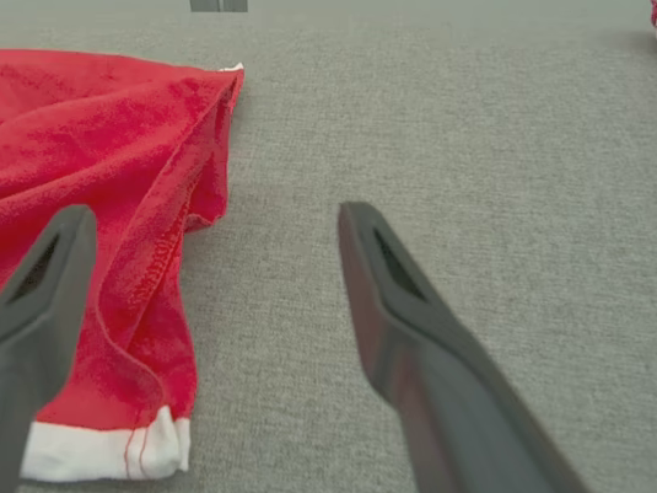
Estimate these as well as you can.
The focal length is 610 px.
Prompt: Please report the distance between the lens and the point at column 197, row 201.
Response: It's 8.1 inches away.

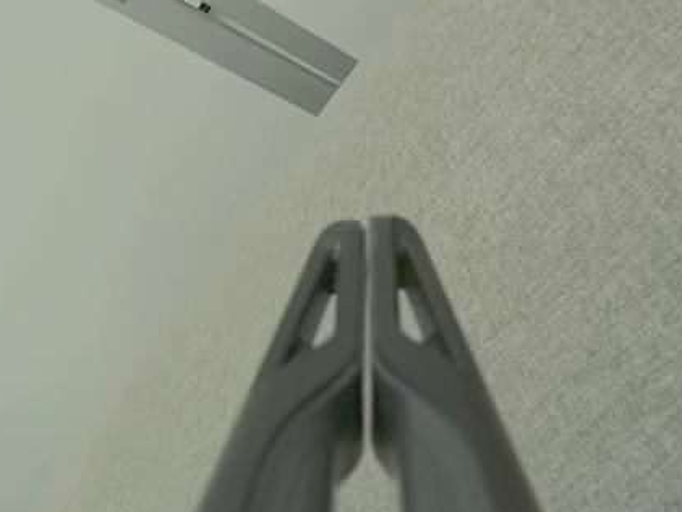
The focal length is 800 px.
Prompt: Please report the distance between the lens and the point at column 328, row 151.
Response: It's 17.4 inches away.

